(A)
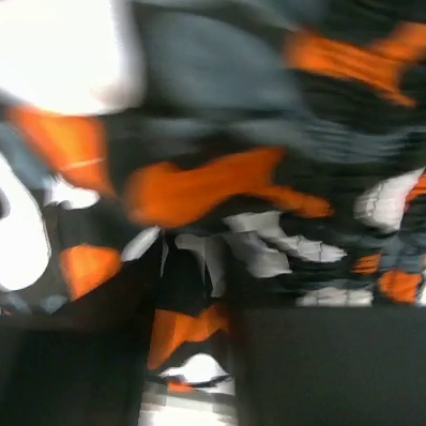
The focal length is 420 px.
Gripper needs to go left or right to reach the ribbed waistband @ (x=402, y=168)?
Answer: right
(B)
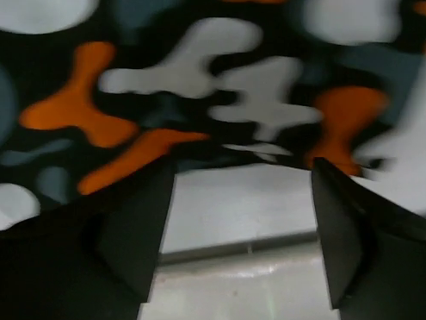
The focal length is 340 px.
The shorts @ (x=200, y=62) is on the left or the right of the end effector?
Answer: left
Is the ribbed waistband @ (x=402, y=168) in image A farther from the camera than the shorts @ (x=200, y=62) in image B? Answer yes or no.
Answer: no
